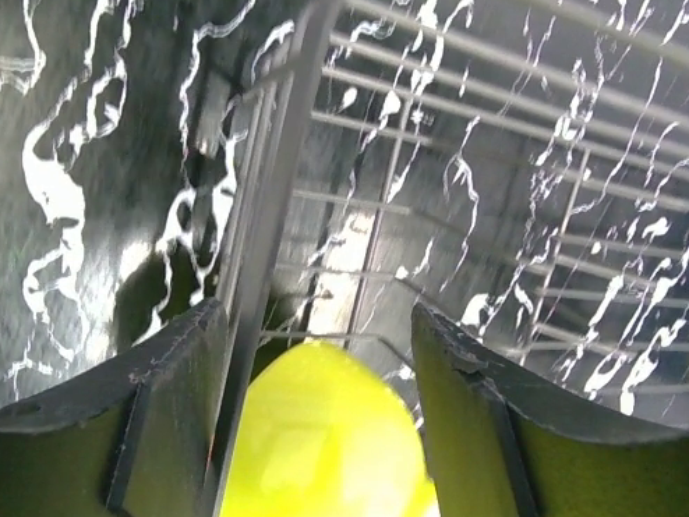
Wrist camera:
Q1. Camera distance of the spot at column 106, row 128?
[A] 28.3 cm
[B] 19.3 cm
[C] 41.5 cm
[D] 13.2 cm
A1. B

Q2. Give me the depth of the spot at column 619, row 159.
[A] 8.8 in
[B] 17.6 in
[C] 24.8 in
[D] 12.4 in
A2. D

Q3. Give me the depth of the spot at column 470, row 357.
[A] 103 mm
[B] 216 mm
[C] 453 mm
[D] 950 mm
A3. A

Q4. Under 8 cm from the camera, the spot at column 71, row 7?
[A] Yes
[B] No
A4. B

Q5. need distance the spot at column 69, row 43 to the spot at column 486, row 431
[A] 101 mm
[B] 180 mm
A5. B

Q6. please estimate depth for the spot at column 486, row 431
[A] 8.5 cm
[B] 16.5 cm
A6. A

